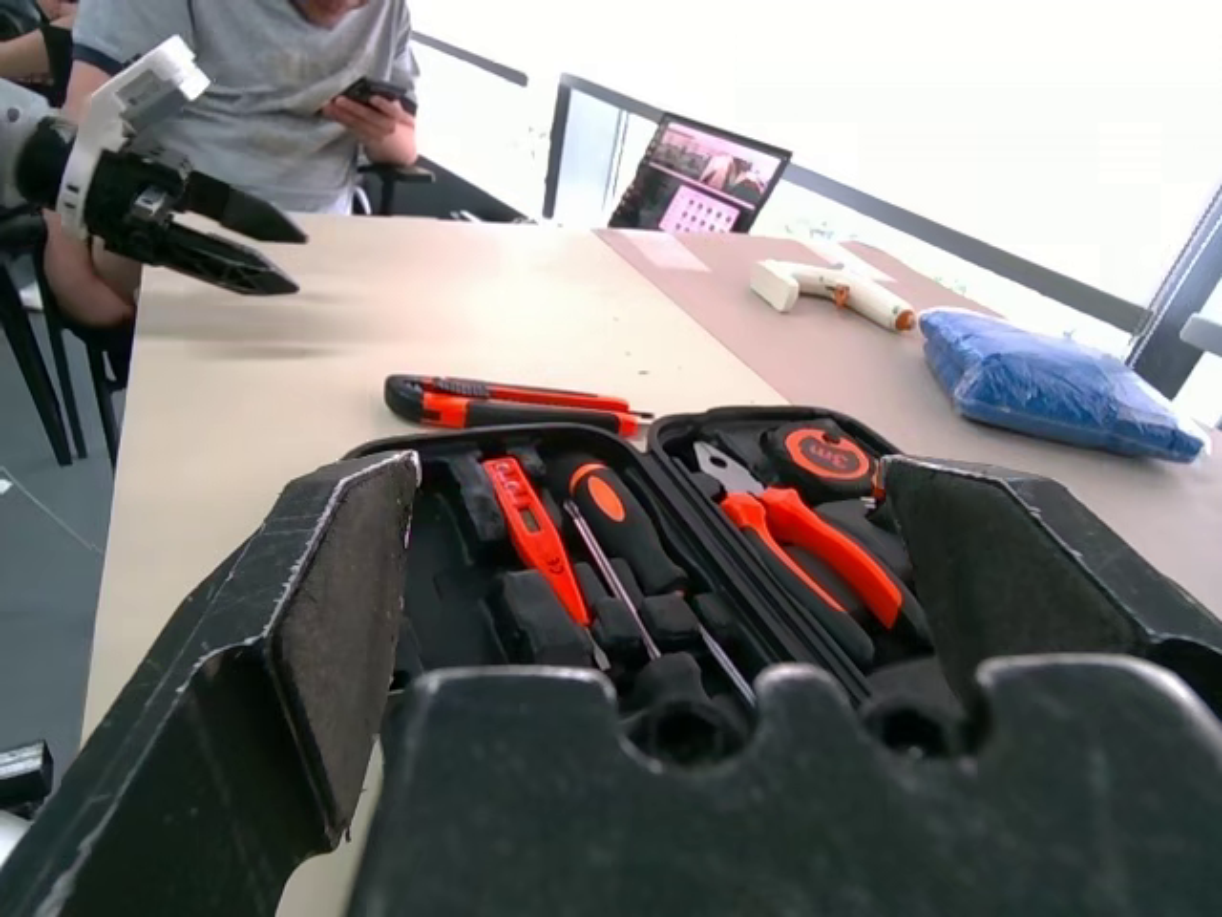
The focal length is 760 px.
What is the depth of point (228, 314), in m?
0.45
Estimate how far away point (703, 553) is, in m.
0.31
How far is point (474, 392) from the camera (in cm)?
40.2
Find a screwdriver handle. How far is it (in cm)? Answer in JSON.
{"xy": [617, 516], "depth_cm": 31.7}
